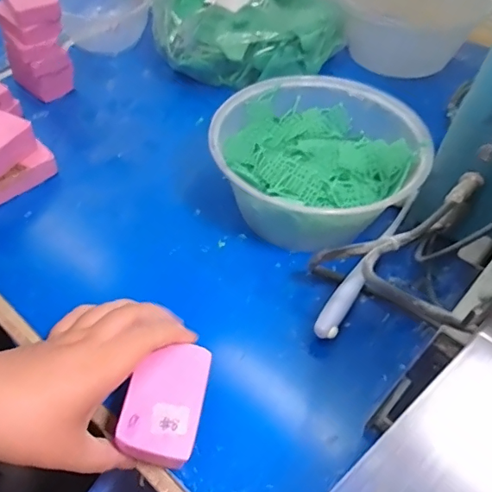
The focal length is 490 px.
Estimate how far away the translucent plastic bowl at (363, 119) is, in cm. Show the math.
Edge pixels: (207, 146), (433, 146)
Real size ≈ 19.4 cm
Apparent size = 433 − 207 = 226 px
Distance from the camera = focal length × real size ÷ apparent size = 490 × 19.4 ÷ 226 = 42.1 cm
